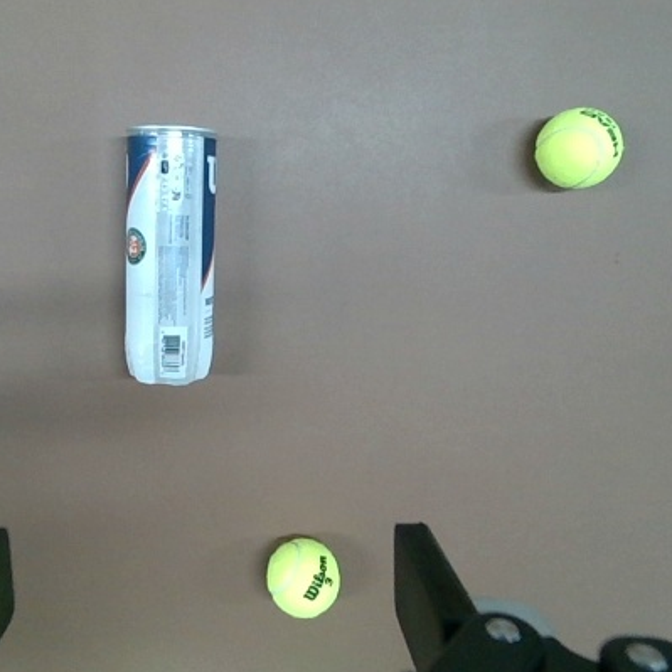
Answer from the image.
Q: How long is the can please? (Unit: cm) Round it. Tell me briefly.
A: 20 cm end to end.
Q: How far should the jaws open to grab the can? (Unit: cm) Round it. Tell me briefly.
A: Probably around 7 cm.
Q: Give me the depth of the can. (Unit: cm) Round it. Answer in a sentence.
A: Its depth is about 49 cm.
